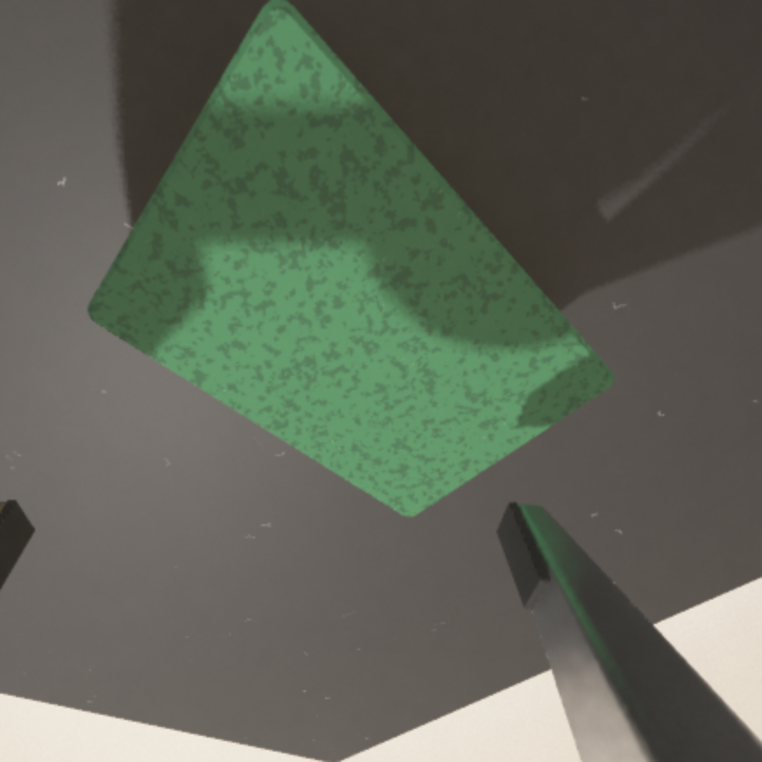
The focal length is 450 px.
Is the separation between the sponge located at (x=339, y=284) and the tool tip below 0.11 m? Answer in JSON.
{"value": true}

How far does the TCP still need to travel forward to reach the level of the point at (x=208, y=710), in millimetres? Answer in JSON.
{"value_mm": 49}

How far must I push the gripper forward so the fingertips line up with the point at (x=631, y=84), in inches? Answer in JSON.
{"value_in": 2}

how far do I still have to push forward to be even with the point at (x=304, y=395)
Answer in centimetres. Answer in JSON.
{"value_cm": 2}

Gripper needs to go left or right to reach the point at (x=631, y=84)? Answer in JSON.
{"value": "right"}

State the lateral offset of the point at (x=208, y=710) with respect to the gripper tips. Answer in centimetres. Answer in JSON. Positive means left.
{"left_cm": 6}

